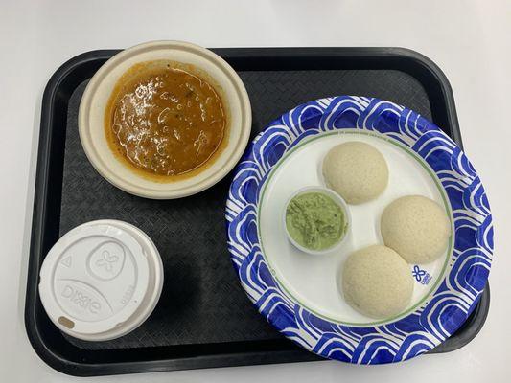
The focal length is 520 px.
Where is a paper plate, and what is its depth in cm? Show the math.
Position in the image: (318, 278)
Edge pixels: (261, 134), (454, 329)
Span in pixels = √((454 − 261)² + (329 − 134)²) = 274 px
Actual span ≈ 24.1 cm
Depth = focal length × actual span ÷ span in pixels = 520 × 24.1 ÷ 274 = 45.7 cm
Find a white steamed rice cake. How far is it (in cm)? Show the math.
Position in the image: (377, 281)
Edge pixels: (354, 253), (400, 312)
Span in pixels = √((400 − 354)² + (312 − 253)²) = 75 px
Actual span ≈ 6.3 cm
Depth = focal length × actual span ÷ span in pixels = 520 × 6.3 ÷ 75 = 43.7 cm
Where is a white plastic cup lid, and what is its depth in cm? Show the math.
Position in the image: (101, 280)
Edge pixels: (51, 319), (151, 241)
Span in pixels = √((151 − 51)² + (319 − 241)²) = 127 px
Actual span ≈ 10.0 cm
Depth = focal length × actual span ÷ span in pixels = 520 × 10.0 ÷ 127 = 40.9 cm
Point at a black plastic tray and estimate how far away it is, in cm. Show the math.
Position in the image: (197, 220)
Edge pixels: (33, 339), (420, 56)
Span in pixels = √((420 − 33)² + (339 − 56)²) = 479 px
Actual span ≈ 43.7 cm
Depth = focal length × actual span ÷ span in pixels = 520 × 43.7 ÷ 479 = 47.4 cm
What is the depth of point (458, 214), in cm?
46.1
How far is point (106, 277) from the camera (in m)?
0.406
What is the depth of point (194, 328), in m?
0.455
